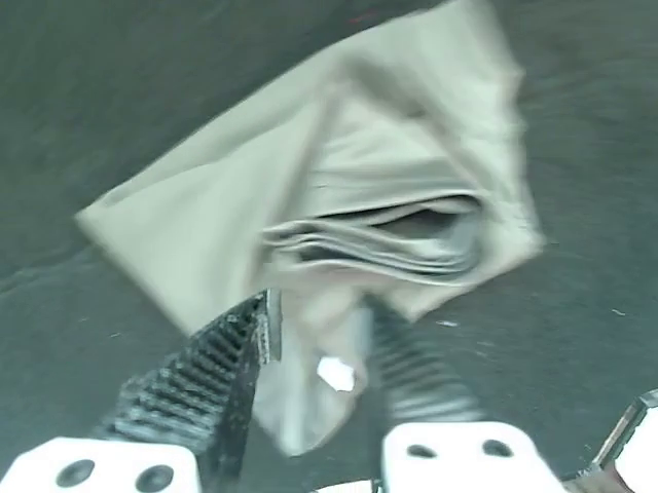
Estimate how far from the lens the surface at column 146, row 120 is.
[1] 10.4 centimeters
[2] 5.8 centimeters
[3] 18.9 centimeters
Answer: [3] 18.9 centimeters
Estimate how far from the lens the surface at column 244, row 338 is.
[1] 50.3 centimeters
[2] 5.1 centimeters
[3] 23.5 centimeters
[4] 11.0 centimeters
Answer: [4] 11.0 centimeters
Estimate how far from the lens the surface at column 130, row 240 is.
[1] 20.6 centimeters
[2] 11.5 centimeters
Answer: [1] 20.6 centimeters
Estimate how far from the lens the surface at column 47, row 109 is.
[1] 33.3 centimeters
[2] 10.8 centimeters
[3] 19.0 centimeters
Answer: [3] 19.0 centimeters
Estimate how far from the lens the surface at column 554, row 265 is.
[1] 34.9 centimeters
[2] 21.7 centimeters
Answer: [2] 21.7 centimeters
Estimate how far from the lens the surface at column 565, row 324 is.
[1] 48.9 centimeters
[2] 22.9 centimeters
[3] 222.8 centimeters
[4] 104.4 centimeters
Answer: [2] 22.9 centimeters
